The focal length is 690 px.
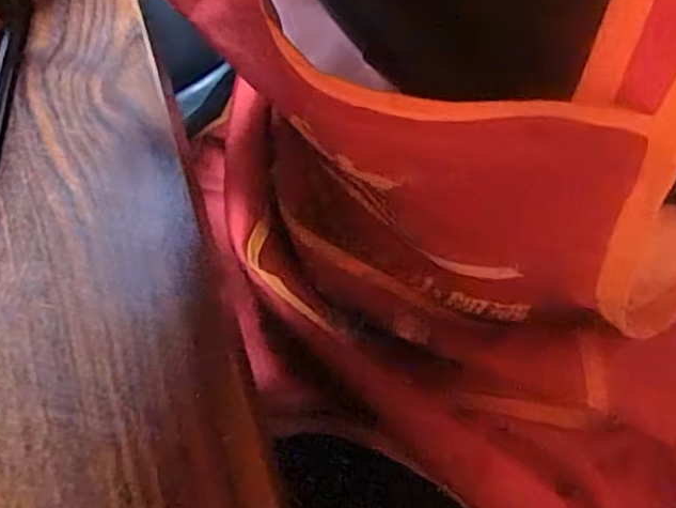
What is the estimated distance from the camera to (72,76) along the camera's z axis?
283 millimetres

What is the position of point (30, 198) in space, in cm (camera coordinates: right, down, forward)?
(-12.1, -2.3, 26.8)

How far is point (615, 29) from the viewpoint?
0.17 meters

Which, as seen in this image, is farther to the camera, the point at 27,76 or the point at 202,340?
the point at 27,76

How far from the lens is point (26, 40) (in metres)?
0.29

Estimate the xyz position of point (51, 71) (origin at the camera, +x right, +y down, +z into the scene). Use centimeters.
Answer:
(-12.2, -7.9, 28.3)

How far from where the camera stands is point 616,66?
0.17m

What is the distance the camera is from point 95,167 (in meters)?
0.27

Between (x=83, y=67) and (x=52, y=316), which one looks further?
(x=83, y=67)

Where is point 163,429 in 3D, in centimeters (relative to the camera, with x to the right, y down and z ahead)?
(-5.9, 5.6, 24.2)

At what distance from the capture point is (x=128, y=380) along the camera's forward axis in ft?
0.81

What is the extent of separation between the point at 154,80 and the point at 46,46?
2.09 inches

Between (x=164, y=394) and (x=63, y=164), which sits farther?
(x=63, y=164)

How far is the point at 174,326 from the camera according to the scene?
0.826ft

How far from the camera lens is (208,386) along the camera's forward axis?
9.66 inches

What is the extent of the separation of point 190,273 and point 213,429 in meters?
0.06

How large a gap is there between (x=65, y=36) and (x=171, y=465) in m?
0.18

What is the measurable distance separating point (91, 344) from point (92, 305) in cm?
1.4

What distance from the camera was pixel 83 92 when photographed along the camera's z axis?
11.06 inches

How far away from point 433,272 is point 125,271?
6.86 inches

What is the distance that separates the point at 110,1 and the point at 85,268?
0.12 meters
